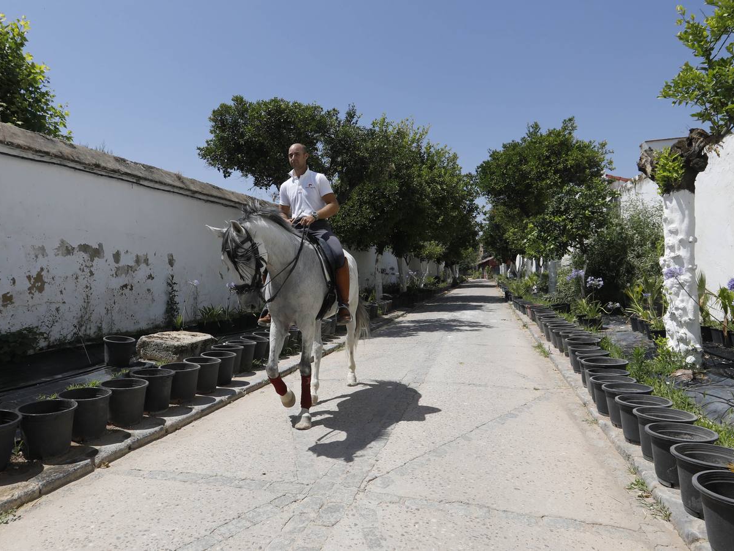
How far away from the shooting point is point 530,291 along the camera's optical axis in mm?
22236

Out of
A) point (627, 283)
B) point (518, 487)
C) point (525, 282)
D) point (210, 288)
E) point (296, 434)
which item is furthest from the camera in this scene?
point (525, 282)

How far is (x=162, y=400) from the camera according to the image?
510cm

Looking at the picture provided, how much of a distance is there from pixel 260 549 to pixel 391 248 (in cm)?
1937

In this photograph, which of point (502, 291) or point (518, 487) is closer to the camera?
point (518, 487)

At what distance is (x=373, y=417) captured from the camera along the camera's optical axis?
5.11m

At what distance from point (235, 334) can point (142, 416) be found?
5629 mm

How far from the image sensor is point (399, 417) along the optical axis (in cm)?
511

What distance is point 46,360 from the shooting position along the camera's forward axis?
21.6 ft

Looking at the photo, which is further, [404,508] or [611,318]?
[611,318]

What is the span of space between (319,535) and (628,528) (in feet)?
6.41

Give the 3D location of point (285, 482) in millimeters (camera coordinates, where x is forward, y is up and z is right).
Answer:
(3485, -1575, -620)

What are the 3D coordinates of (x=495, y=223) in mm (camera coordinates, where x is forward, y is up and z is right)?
(32728, 3648, 8965)

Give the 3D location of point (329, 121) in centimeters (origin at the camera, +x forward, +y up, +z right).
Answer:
(1265, 424, -103)

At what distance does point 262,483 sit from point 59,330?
220 inches

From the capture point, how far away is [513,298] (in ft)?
72.7

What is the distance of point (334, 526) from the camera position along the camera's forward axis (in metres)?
2.88

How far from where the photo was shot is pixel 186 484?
3.47m

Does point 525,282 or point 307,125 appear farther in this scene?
point 525,282

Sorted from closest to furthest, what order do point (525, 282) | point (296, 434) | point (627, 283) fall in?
point (296, 434) → point (627, 283) → point (525, 282)

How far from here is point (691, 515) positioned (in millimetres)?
2973

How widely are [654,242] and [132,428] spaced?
535 inches

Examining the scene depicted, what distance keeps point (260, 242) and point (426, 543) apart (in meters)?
2.82
